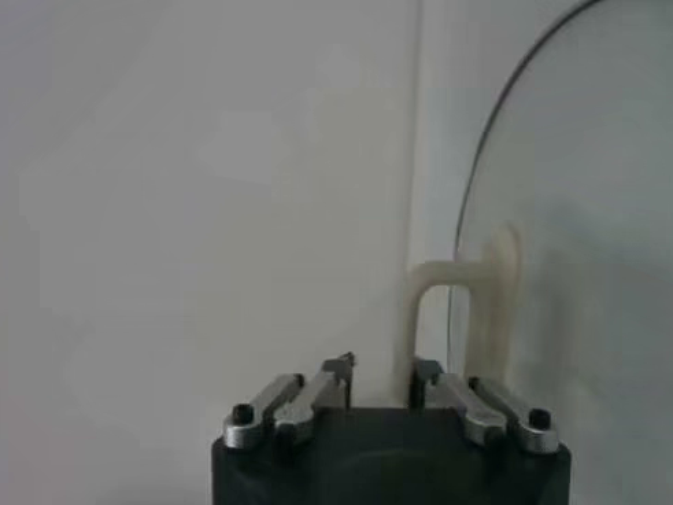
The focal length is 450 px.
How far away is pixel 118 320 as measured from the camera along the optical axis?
549 mm

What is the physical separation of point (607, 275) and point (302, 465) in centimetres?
12.5

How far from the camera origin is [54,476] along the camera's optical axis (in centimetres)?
62.1

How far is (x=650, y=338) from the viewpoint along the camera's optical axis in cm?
13.9

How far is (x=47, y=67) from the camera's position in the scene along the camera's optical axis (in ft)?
1.482

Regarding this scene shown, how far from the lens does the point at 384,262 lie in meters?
0.531

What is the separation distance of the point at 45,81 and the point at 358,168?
321 mm

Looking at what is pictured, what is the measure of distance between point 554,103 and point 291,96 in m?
0.326

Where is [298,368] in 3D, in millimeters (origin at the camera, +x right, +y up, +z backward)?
(-48, -147, -576)

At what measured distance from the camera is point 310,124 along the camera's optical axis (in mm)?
480

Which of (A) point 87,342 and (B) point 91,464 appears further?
(B) point 91,464

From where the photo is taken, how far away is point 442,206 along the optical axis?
15.13 inches

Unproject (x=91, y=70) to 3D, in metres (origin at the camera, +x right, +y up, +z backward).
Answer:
(-0.243, 0.180, -0.458)

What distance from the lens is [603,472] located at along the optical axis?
16.1cm

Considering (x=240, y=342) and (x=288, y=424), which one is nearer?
(x=288, y=424)

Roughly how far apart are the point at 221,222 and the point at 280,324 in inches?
5.56

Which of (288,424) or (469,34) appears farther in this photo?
(469,34)
